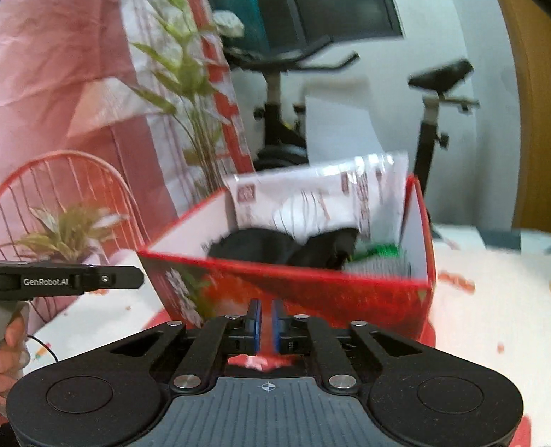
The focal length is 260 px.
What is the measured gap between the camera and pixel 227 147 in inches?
33.30

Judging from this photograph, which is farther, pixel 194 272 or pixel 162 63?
pixel 162 63

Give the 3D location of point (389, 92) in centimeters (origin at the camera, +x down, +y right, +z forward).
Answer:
(-55.6, 47.8, 93.5)

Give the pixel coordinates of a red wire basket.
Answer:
(66, 193)

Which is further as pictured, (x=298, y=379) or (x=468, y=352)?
(x=468, y=352)

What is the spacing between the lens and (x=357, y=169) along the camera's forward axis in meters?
0.337

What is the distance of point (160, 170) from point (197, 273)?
1.625ft

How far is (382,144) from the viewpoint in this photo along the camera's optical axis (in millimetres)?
1035

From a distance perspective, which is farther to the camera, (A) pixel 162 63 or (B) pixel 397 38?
(B) pixel 397 38

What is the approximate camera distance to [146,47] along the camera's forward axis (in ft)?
1.734

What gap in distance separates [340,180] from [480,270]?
248 mm

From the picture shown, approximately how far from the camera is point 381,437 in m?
0.037

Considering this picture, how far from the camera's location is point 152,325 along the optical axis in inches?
13.39

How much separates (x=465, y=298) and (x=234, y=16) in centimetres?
155.0

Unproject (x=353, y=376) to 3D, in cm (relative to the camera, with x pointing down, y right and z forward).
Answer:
(4.0, 2.1, 5.9)

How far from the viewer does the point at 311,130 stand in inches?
35.76

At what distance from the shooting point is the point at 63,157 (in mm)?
397

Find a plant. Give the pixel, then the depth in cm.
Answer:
(69, 232), 42.4 cm

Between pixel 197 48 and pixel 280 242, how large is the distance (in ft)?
2.342
